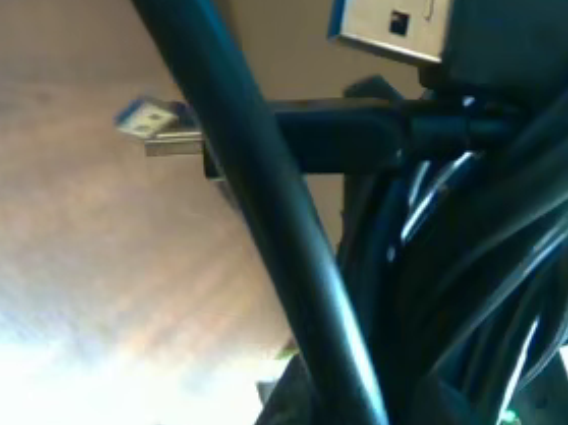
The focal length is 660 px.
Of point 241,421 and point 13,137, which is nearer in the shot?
point 13,137

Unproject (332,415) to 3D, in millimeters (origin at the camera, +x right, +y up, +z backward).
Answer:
(6, -23, -77)

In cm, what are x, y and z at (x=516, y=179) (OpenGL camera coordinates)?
(3.6, 0.5, -10.0)

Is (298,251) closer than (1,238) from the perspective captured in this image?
Yes

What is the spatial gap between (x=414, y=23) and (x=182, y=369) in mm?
623

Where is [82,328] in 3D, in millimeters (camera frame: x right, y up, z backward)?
(-160, -93, -573)

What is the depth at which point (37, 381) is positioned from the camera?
20.77 inches

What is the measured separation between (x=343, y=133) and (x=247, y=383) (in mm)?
731

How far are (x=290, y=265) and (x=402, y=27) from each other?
5.3 centimetres

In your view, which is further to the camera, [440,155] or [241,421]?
[241,421]

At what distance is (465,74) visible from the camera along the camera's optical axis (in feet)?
0.356

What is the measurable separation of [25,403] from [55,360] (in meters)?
0.039

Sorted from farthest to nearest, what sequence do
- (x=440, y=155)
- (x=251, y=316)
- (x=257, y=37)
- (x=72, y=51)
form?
(x=257, y=37), (x=251, y=316), (x=72, y=51), (x=440, y=155)

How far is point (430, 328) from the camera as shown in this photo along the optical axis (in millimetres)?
106

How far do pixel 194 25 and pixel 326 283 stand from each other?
0.105ft

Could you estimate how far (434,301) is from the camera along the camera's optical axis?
0.106m

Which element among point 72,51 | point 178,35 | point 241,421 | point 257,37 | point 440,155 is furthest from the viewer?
point 257,37

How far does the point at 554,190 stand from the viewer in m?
0.098

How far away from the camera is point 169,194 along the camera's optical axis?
70.2 centimetres

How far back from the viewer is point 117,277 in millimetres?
616

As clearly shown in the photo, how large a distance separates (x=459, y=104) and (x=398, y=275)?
0.031 m

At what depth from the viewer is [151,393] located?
2.115 ft

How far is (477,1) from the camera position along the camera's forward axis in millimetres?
110
